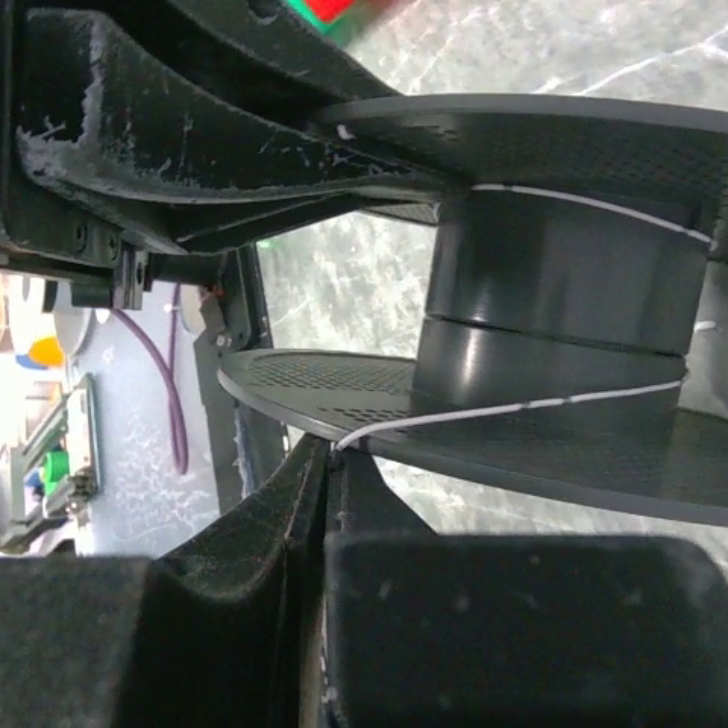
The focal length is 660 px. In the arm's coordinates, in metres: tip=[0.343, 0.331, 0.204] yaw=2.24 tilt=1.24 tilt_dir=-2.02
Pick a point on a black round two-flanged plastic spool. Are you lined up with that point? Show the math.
Black round two-flanged plastic spool: at (619, 190)
Where the gripper would land if lowered vertically: (711, 449)
Error right in the image ≈ 0.042 m (measured parallel to the ground, though from here the point appears left of the landing spot)
Error up in the image ≈ 0.060 m
Image right, in the arm's axes = (cos(yaw), sin(yaw)) = (cos(2.24), sin(2.24)) = (-0.620, 0.784)
Image up, in the arm's axes = (-sin(yaw), cos(yaw)) = (-0.784, -0.620)
Move = error right × image right + error up × image up = 0.042 × (-0.620, 0.784) + 0.060 × (-0.784, -0.620) = (-0.073, -0.004) m
Goal = tip + move = (0.343, 0.331) + (-0.073, -0.004) = (0.270, 0.327) m
Distance to move = √((-0.073)² + (-0.004)²) = 0.073 m
Lined up (within 0.02 m)? 0.073 ≥ 0.02, so no
